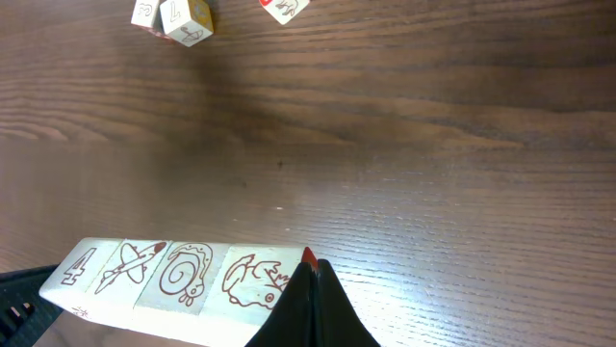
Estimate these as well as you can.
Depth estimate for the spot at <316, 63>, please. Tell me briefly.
About 23.8 cm from the camera.
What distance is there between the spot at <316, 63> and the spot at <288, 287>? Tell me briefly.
About 19.7 cm apart.
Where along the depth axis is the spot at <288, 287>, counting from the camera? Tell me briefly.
I'd say 7.6 cm.
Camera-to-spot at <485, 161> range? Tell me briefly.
Maybe 19.0 cm.
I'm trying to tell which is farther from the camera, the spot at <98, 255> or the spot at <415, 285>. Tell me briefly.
The spot at <415, 285>, by depth.
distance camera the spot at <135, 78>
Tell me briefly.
It's about 32.0 cm away.
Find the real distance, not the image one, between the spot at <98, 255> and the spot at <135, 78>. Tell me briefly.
The distance is about 24.5 cm.
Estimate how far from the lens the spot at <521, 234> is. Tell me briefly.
It's about 18.2 cm away.
